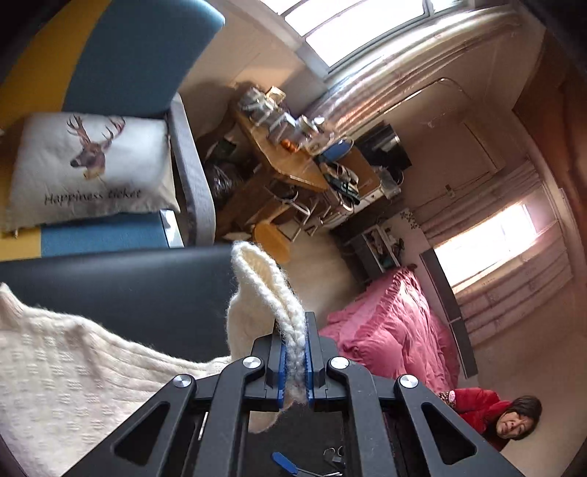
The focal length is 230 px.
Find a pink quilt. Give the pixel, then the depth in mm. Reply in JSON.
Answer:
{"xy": [396, 330], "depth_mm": 975}

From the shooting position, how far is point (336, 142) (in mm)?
1437

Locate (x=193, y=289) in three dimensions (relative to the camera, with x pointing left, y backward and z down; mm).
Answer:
(172, -365, 57)

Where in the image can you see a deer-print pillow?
[91,165]

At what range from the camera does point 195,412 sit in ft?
0.192

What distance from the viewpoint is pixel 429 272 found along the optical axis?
232.3cm

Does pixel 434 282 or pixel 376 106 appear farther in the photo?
pixel 434 282

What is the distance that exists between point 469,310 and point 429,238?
1.084 meters

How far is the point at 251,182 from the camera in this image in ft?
3.077

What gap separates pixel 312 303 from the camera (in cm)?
155.2

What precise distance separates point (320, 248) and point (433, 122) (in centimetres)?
193.3

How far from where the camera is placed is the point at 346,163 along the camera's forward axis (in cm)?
175.3

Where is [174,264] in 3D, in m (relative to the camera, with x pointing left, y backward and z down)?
(0.206, -0.355, 0.013)

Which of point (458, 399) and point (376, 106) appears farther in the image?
point (376, 106)

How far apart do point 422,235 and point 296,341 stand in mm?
2682

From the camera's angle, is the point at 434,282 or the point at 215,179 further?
the point at 434,282

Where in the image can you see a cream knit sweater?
[62, 367]

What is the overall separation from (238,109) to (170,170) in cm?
54.1

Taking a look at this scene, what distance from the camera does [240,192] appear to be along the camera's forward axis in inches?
38.08

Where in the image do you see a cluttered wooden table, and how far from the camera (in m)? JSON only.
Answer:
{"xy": [293, 157], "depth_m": 1.011}

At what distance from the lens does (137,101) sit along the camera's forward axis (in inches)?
17.34
